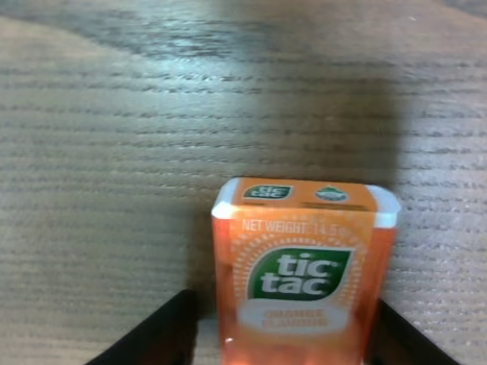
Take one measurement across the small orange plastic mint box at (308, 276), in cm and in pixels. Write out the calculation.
True size ≈ 3.7 cm
Edges: (217, 276), (383, 276)
Size in pixels = 383 - 217 = 166 px
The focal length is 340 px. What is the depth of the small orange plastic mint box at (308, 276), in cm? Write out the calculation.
Distance from the camera = focal length · true size / size in pixels = 340 · 3.7 / 166 = 7.6 cm
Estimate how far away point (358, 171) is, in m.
0.081
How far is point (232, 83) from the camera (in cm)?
7.3
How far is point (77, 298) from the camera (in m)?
0.097
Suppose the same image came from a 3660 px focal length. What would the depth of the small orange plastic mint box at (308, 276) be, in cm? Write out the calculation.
Distance from the camera = focal length · true size / size in pixels = 3660 · 3.7 / 166 = 81.6 cm
